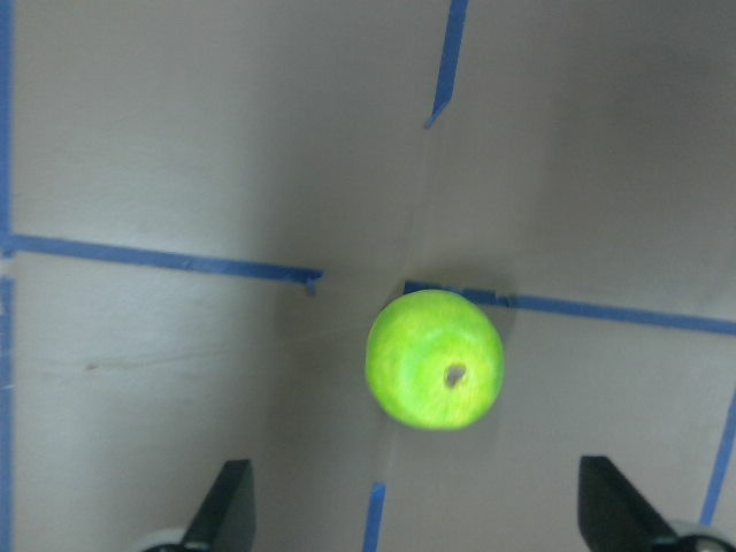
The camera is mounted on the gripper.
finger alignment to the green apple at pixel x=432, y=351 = right 0.019 metres, then up 0.006 metres
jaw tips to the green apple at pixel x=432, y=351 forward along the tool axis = 0.119 metres
